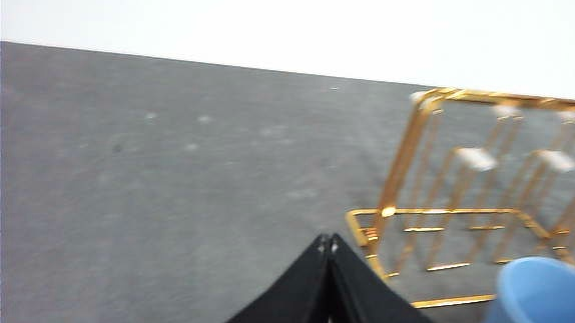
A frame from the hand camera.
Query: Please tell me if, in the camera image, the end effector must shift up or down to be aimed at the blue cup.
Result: down
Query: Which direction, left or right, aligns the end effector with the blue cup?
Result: right
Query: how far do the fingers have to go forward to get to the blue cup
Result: 146 mm
